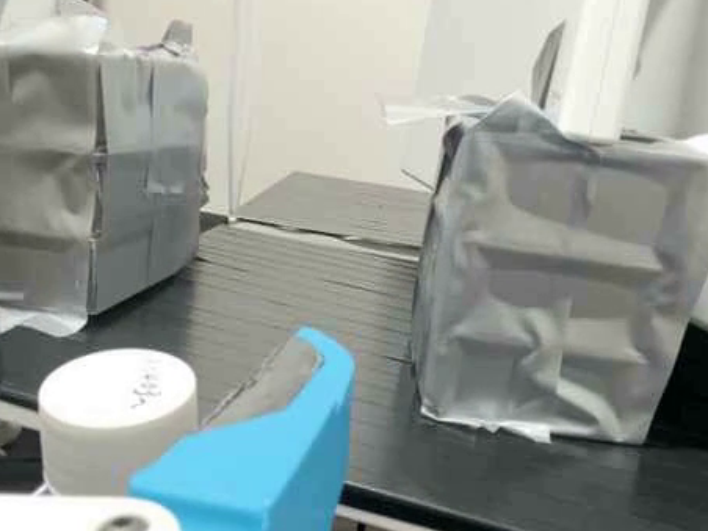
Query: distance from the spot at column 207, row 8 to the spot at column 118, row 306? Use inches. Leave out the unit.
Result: 35.8
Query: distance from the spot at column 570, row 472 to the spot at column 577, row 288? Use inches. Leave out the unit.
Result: 2.5
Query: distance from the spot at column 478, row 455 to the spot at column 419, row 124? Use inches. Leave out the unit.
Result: 13.9
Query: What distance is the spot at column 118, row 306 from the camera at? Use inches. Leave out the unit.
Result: 12.9
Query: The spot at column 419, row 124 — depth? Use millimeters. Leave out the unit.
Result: 547
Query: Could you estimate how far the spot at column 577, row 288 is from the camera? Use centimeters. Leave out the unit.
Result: 24.8
